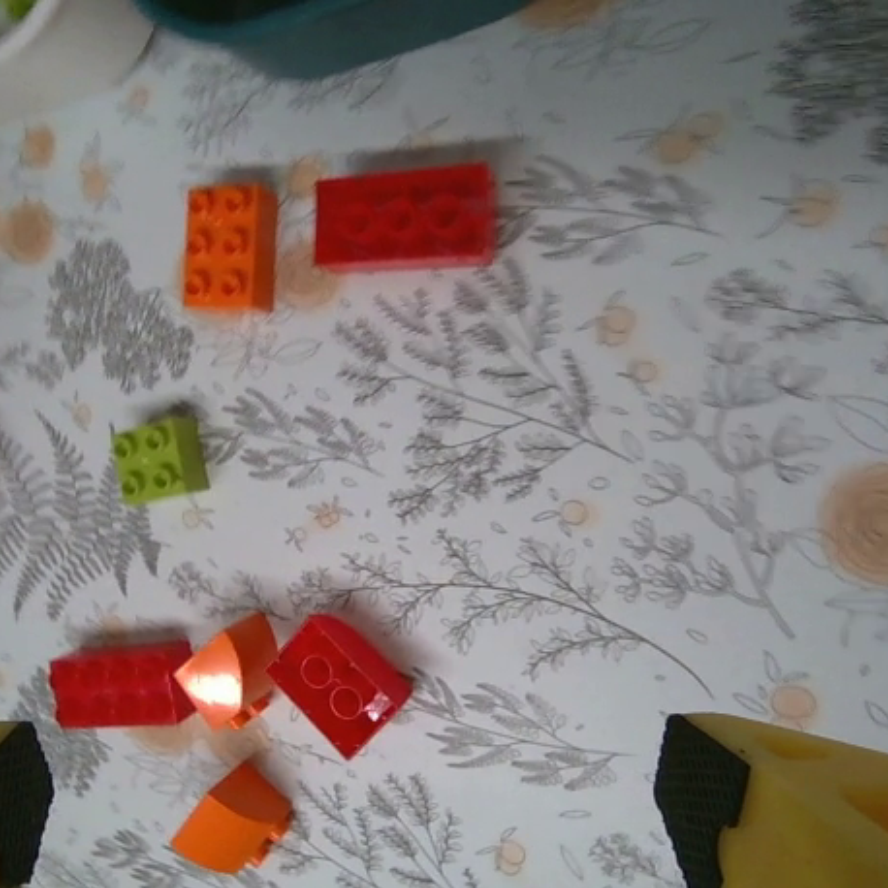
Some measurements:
Which of the two gets the smaller horizontal pixel coordinate, the glossy red brick at [117, 687] or the red lego at [328, 667]?
[A] the glossy red brick [B] the red lego
-> A
Suppose the red lego at [328, 667] was accidentally set down in the glossy red brick at [117, 687]'s spot. To return it, should it go left or right in this view?
[A] left [B] right
-> B
Which of the image's two halves, right or left, should you print if you want the green lego at [159, 464] out of the print?
[A] right [B] left
-> A
